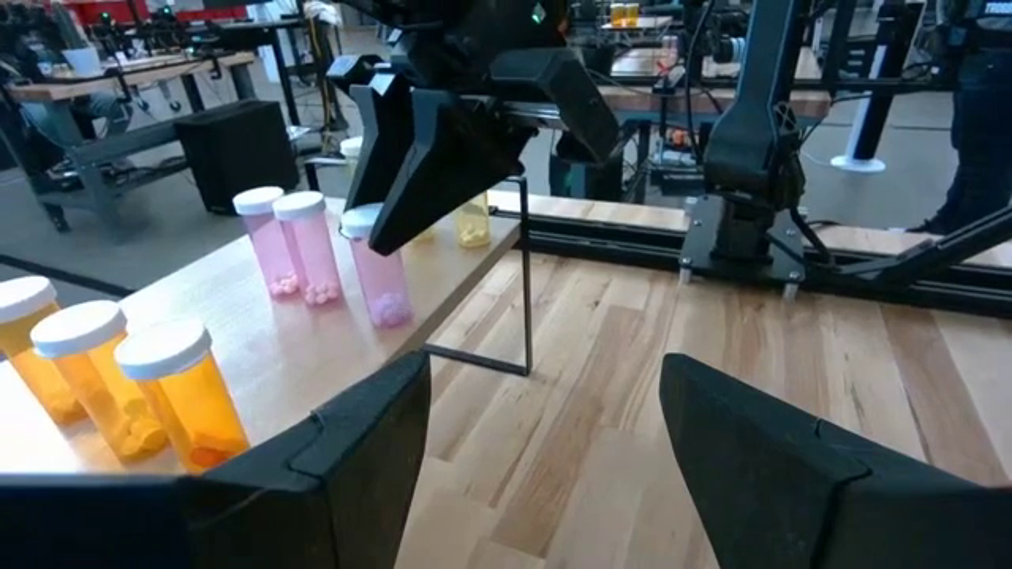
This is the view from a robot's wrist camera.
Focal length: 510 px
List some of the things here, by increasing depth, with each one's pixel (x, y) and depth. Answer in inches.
yellow pill bottle: [173, 364], 6.3 in
yellow pill bottle: [81, 340], 6.9 in
wooden workbench: [279, 362], 9.9 in
yellow pill bottle: [351, 147], 14.2 in
wooden workbench: [571, 463], 14.5 in
wooden workbench: [171, 68], 106.1 in
black box: [233, 149], 108.9 in

